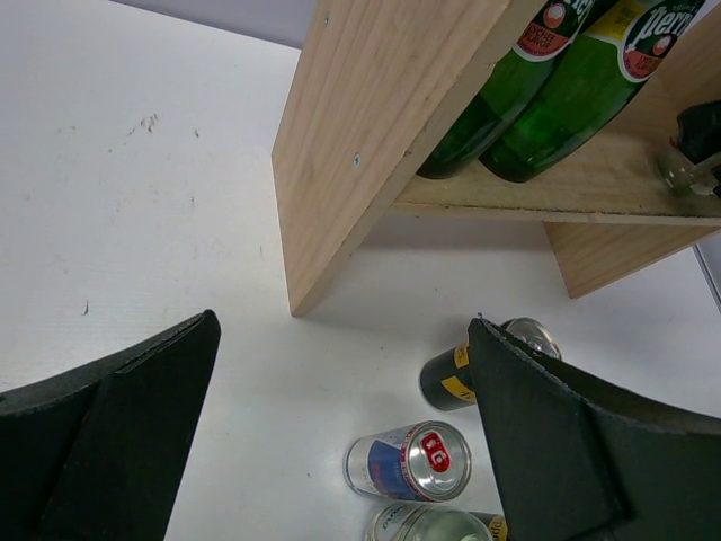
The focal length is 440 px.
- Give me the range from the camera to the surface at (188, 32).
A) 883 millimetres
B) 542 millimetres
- B
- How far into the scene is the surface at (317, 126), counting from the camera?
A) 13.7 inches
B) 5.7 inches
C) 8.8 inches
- A
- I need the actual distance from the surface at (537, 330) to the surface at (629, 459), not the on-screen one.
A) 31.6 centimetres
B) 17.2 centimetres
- A
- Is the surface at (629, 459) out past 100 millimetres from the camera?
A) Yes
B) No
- B
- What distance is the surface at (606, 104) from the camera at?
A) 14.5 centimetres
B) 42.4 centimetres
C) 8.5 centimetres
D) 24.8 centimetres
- D
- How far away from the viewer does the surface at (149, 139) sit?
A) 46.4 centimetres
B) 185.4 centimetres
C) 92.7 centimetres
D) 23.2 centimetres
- A
